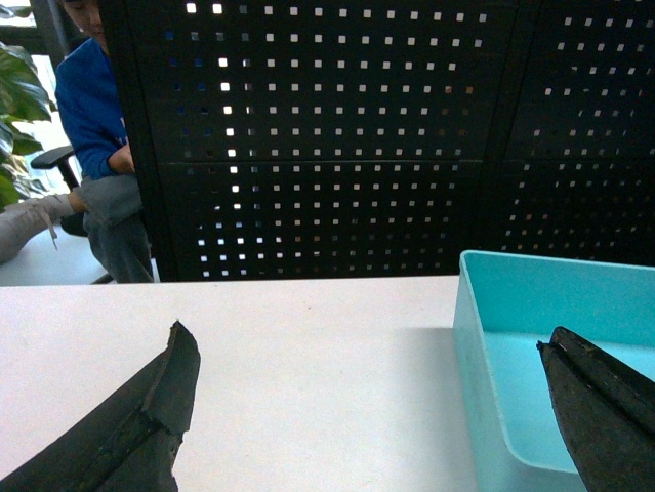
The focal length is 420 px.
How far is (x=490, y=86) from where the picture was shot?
2.309ft

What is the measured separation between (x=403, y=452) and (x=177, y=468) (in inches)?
7.38

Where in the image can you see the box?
(523, 374)

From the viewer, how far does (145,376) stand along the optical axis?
0.08 meters

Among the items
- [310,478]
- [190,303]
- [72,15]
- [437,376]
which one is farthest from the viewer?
[72,15]

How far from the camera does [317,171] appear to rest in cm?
75.9

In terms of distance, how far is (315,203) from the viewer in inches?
31.24

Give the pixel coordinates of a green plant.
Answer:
(21, 92)

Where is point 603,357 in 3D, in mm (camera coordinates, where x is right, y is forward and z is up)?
(60, 87, -24)

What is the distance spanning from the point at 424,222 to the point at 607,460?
77.1 centimetres

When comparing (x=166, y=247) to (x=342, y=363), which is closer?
(x=342, y=363)

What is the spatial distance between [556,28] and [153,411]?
0.81m

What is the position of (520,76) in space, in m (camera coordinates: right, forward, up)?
(0.326, 0.698, 0.288)

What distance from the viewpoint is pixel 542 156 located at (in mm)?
779

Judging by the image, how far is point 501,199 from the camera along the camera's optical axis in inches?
32.28

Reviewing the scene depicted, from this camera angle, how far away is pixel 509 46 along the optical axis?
67.2 cm

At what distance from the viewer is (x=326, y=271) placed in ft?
2.85

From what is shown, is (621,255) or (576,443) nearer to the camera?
(576,443)

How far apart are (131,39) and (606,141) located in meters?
0.85
